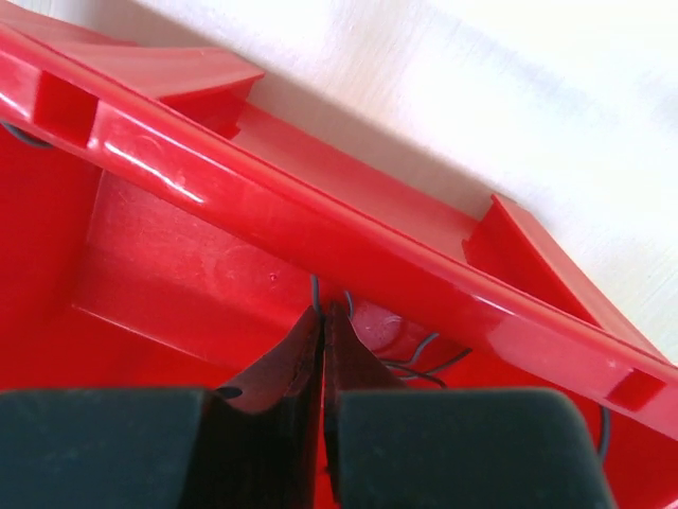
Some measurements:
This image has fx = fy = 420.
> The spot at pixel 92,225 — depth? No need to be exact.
14 cm
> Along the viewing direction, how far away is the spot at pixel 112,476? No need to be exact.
3 cm
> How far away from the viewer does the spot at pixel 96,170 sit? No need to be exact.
13 cm
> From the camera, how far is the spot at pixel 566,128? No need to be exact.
12 cm
